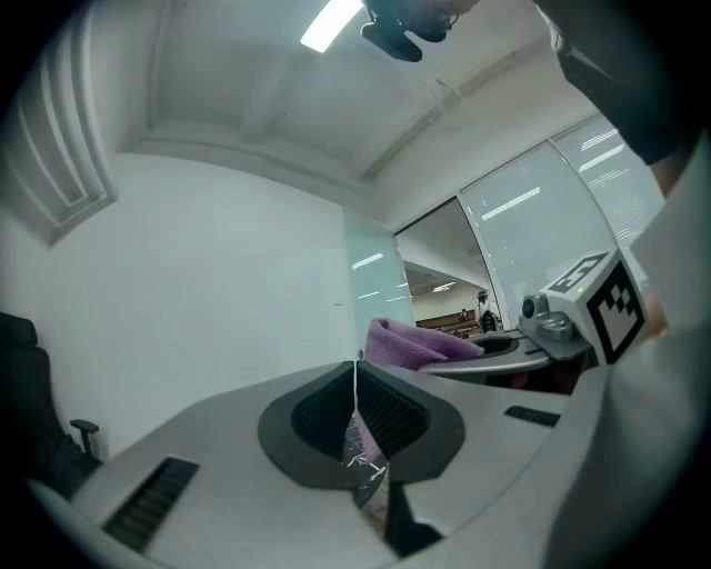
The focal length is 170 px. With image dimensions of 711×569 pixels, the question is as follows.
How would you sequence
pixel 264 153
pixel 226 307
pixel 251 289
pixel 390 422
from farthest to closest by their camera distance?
pixel 264 153
pixel 251 289
pixel 226 307
pixel 390 422

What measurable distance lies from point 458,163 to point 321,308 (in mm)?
2081

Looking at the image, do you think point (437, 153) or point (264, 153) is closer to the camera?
point (264, 153)

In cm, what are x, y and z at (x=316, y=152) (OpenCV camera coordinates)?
(-54.1, -178.9, 195.6)

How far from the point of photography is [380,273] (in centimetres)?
172.0

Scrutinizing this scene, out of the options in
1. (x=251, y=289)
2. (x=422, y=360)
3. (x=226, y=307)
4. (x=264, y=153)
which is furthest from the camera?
(x=264, y=153)

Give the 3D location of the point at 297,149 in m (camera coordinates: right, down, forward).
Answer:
(-0.744, -1.702, 1.761)

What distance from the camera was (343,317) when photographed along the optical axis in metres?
1.316

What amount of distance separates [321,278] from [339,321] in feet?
1.209

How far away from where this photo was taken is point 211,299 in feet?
2.627

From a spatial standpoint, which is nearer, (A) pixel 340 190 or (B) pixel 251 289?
(B) pixel 251 289

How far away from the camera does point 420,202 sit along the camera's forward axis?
1859 millimetres

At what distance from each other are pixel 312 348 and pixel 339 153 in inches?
98.66

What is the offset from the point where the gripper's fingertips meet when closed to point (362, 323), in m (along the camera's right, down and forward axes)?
(0.055, 0.305, 1.289)

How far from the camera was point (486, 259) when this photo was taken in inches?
50.06

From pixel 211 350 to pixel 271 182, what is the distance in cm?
138.1

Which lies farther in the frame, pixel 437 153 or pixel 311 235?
pixel 437 153

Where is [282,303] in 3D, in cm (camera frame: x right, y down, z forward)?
(-48.6, 14.8, 106.8)

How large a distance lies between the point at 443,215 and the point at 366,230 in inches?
41.91

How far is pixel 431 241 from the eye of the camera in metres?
2.774

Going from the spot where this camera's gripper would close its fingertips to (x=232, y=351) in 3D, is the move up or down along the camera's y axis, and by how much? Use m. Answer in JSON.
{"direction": "down", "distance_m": 0.347}

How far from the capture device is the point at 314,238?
138.3 centimetres

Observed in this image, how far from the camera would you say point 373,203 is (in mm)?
2448

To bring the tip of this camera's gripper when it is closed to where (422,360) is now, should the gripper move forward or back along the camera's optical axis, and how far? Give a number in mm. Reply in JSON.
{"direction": "forward", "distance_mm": 24}

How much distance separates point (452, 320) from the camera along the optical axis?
3893mm

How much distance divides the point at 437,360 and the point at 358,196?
8.267 ft

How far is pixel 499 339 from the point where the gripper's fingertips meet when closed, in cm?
13.5
